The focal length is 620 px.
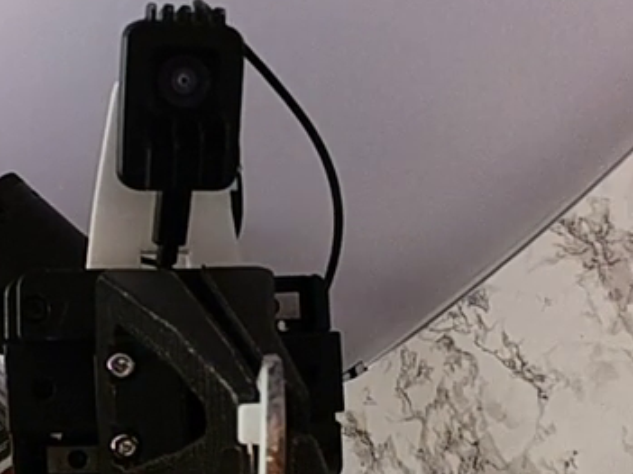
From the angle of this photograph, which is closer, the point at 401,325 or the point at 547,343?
the point at 547,343

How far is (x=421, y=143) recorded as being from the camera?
25.48 inches

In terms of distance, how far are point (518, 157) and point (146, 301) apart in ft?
1.965

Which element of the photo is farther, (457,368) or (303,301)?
(457,368)

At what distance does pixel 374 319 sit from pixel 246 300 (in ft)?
1.899

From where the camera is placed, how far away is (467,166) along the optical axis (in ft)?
2.182

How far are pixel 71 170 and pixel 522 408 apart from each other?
488 mm

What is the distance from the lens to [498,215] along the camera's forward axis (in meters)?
0.691

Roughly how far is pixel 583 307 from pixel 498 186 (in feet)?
0.676

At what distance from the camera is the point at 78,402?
0.540ft

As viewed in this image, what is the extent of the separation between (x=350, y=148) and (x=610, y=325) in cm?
31.3

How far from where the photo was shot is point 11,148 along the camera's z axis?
1.934ft

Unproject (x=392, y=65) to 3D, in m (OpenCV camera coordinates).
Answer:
(0.079, -0.172, 0.613)

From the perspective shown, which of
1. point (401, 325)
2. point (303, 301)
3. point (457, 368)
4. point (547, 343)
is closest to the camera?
point (303, 301)

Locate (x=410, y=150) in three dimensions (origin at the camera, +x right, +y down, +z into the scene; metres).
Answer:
(0.100, -0.090, 0.649)

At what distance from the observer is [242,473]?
3.31 inches

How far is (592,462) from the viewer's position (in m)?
0.397

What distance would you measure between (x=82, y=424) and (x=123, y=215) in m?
0.066

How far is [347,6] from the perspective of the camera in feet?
1.917

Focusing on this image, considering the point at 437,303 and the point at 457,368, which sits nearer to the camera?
the point at 457,368

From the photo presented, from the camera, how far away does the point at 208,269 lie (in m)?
0.168

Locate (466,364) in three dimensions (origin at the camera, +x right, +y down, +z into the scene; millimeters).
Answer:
(140, 120, 564)

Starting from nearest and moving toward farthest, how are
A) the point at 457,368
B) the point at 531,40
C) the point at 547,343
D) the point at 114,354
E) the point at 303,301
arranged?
the point at 114,354, the point at 303,301, the point at 547,343, the point at 457,368, the point at 531,40
